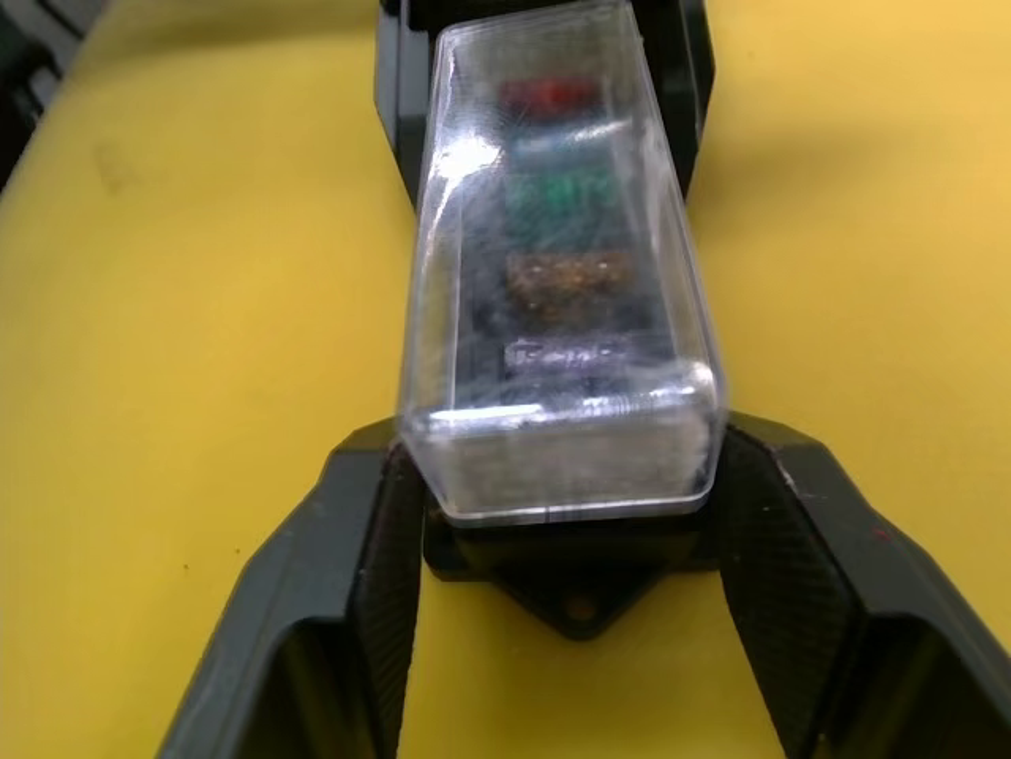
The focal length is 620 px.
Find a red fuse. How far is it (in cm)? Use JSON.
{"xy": [534, 98], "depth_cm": 10.8}
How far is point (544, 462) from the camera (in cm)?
7.7
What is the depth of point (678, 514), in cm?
8.4
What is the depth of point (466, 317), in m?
0.084
